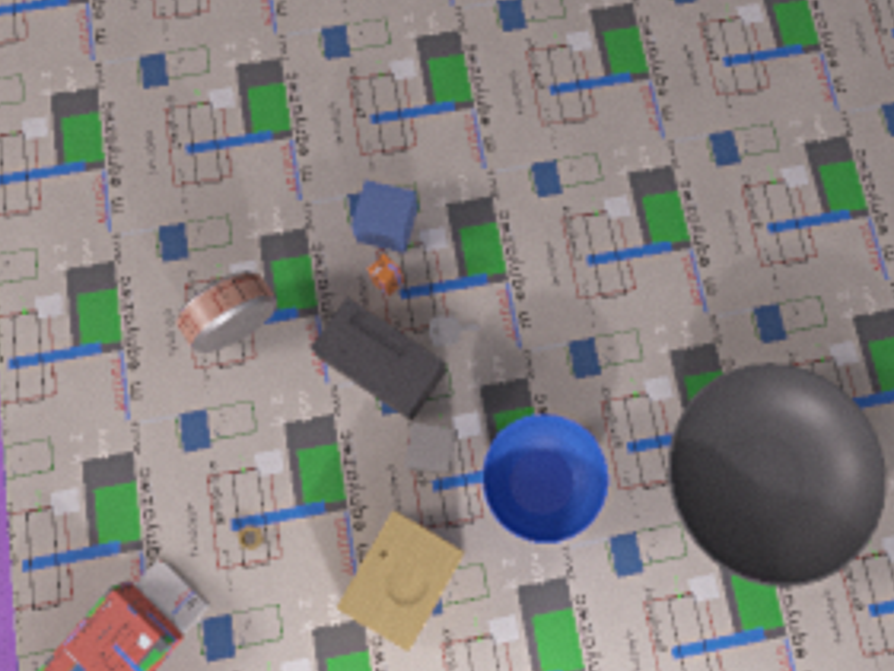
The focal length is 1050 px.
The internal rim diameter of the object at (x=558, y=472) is 11cm.
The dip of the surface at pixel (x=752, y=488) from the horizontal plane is 0°.
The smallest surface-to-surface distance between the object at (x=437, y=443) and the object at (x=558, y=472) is 3cm.
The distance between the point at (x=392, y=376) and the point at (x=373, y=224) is 14cm.
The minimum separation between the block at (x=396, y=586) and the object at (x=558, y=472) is 4cm.
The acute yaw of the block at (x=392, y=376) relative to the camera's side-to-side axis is 34°.
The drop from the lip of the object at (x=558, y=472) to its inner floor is 5cm.
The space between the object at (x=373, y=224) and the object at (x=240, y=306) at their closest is 9cm.
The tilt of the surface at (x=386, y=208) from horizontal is 0°.
